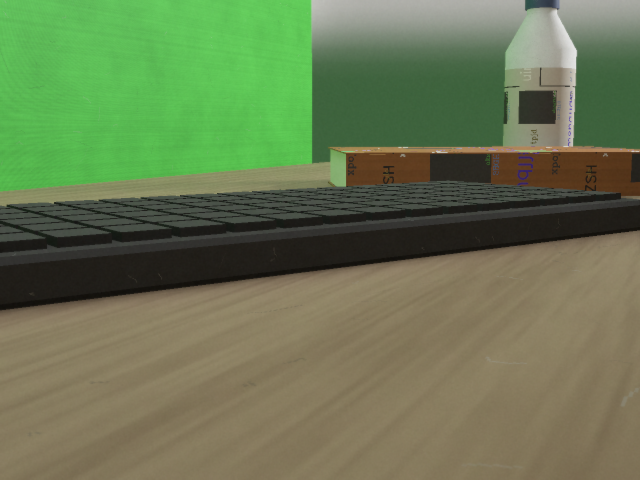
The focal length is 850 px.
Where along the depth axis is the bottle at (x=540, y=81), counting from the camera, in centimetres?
74.3 cm

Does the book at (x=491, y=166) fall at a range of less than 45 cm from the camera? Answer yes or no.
no

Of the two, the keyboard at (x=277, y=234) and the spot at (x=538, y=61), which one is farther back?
the spot at (x=538, y=61)

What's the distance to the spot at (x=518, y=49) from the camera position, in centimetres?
75.0 cm

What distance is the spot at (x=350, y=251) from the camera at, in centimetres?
28.7 cm

